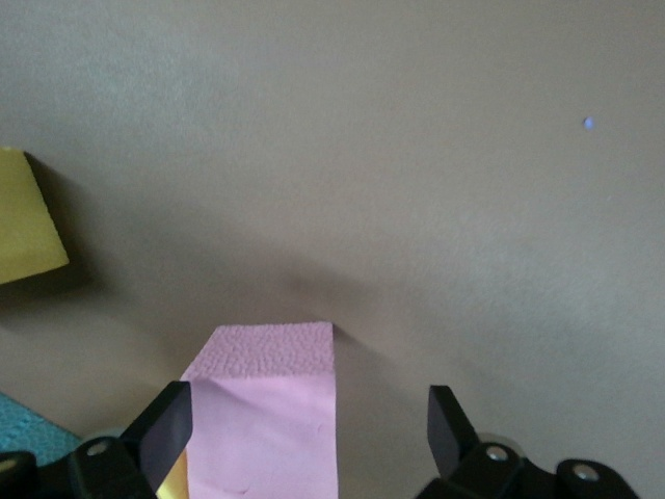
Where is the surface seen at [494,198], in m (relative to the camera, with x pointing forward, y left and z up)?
(0.202, -0.080, 0.028)

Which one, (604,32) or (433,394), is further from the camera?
(604,32)

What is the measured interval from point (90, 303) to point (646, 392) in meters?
0.303

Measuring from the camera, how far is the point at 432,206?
202 mm

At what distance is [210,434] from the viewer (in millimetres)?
153

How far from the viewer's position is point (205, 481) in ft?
0.509

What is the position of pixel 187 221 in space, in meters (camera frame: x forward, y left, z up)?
(0.200, 0.074, 0.016)

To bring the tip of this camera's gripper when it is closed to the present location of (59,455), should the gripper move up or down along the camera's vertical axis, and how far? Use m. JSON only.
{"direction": "down", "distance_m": 0.040}

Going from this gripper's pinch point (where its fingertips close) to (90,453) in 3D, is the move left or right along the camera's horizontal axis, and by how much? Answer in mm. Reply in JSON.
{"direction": "left", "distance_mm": 52}

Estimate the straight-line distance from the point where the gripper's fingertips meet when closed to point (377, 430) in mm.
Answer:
74

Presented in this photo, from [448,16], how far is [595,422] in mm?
229

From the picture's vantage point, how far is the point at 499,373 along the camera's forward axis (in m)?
0.217

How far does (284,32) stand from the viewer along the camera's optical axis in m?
0.188

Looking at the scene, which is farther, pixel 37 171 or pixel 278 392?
pixel 37 171

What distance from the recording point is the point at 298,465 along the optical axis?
0.509 feet

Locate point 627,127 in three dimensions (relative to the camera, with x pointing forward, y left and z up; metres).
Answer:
(0.198, -0.145, 0.063)

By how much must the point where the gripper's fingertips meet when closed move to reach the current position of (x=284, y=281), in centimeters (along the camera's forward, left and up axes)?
(4.2, 1.6, 4.8)

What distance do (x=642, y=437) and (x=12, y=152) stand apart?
0.359 metres

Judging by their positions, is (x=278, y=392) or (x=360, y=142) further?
(x=360, y=142)

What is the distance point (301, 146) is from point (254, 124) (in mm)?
25

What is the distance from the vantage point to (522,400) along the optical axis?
0.220 metres

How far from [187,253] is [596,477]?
18.2 cm

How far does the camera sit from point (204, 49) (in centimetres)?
18.8

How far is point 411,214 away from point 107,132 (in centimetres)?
15.4

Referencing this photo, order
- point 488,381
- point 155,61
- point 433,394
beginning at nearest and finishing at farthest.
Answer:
1. point 433,394
2. point 155,61
3. point 488,381

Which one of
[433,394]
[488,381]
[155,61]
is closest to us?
[433,394]

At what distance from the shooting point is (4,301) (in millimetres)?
204
